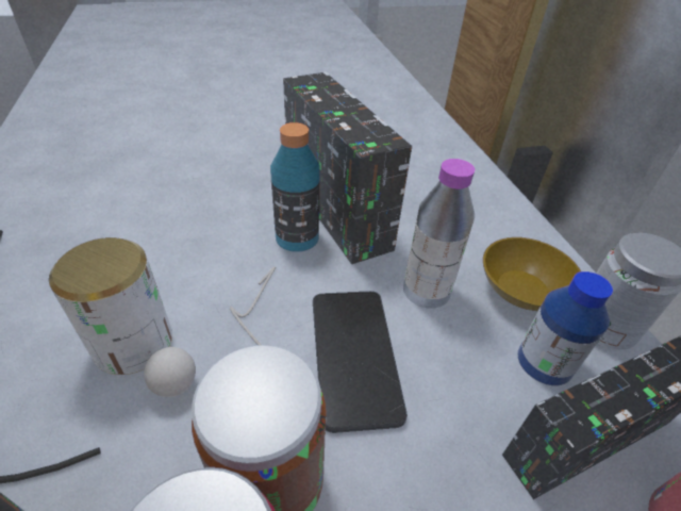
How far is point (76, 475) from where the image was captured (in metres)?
0.348

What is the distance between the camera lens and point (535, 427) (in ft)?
1.059

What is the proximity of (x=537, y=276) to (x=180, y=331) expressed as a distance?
40.5 centimetres

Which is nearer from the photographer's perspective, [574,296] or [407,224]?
[574,296]

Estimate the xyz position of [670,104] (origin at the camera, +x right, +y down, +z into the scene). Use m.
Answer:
(0.908, -0.414, 1.227)

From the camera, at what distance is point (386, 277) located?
52.1 centimetres

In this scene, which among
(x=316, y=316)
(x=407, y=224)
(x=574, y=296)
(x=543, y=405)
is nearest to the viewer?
(x=543, y=405)

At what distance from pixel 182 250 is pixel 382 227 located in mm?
242

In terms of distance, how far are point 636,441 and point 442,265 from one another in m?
0.223

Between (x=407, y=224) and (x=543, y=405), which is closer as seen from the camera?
(x=543, y=405)

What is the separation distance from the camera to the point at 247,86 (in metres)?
0.900

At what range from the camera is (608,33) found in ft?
4.564

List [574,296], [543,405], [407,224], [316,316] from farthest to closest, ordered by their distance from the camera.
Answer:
[407,224]
[316,316]
[574,296]
[543,405]

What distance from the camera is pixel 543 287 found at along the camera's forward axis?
514 millimetres

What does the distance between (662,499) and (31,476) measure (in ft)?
1.555

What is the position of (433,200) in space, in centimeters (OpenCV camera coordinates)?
(8.6, -5.1, 41.4)

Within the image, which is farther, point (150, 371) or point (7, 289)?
point (7, 289)

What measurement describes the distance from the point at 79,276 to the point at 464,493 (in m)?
0.348

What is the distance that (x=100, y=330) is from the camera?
36.5 cm

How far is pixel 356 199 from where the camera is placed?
46.9cm

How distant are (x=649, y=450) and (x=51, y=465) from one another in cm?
49.0

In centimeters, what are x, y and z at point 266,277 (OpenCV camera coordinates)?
(-8.5, 2.5, 51.0)

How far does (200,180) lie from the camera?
25.62 inches
